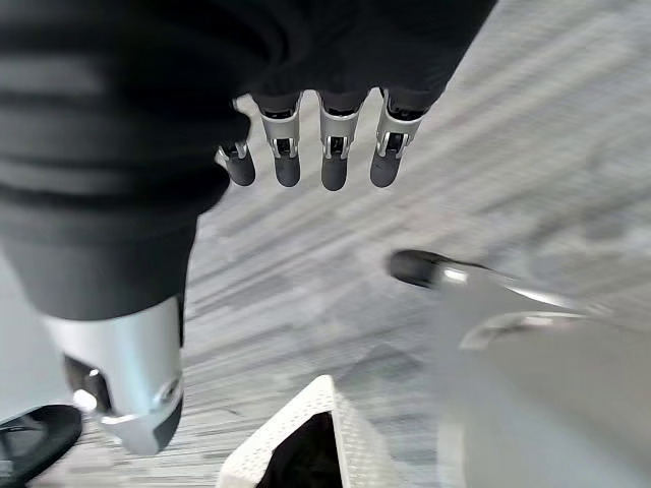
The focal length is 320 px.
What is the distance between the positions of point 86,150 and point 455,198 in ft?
2.026

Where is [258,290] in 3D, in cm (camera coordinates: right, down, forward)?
(-13.0, 7.8, 81.4)

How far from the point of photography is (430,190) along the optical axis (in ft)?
1.957

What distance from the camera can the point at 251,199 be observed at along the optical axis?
797 millimetres

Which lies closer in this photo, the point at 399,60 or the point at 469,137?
the point at 399,60

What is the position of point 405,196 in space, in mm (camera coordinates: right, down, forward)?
(184, -121, 619)

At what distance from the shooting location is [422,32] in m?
0.071

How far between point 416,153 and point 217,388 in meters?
0.814

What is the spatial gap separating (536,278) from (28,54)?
643 mm

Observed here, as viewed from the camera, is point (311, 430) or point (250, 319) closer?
point (311, 430)

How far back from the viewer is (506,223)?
547mm

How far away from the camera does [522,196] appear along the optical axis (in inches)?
20.98

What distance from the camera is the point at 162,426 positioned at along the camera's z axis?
0.233ft

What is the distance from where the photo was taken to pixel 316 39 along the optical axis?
0.066 meters

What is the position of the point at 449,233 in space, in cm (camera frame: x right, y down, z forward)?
(25.5, -4.8, 59.0)

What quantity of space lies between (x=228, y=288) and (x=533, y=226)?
0.694m

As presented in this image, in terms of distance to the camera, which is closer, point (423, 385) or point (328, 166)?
point (328, 166)

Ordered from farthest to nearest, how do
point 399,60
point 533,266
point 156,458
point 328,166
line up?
point 156,458 > point 533,266 > point 328,166 > point 399,60

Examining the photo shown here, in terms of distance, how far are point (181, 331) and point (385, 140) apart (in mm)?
125

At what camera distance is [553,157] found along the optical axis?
0.509 m

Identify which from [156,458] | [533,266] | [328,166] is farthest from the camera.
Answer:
[156,458]

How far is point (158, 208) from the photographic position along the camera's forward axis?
0.171 feet
